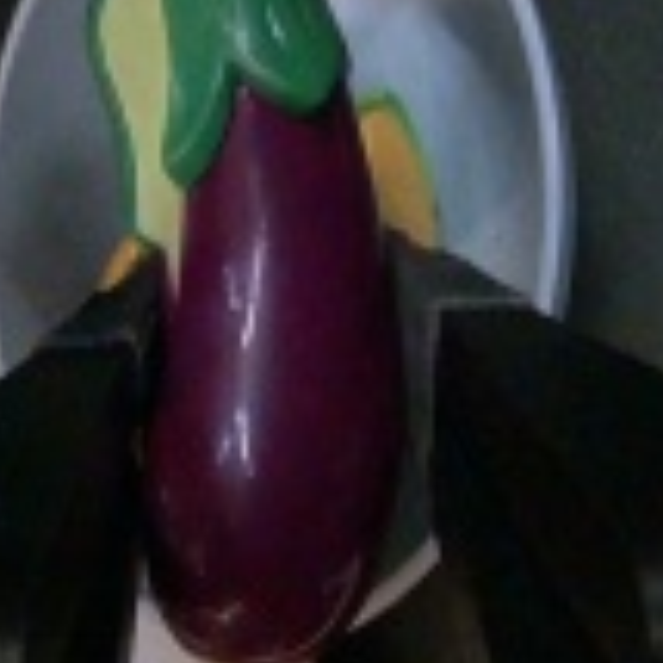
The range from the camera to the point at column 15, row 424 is 0.09 m.
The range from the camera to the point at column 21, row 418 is 0.10 m.
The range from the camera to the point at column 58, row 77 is 0.21 m.
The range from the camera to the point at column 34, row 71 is 0.21 m.
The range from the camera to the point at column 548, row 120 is 0.16 m.
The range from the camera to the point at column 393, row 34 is 0.21 m.
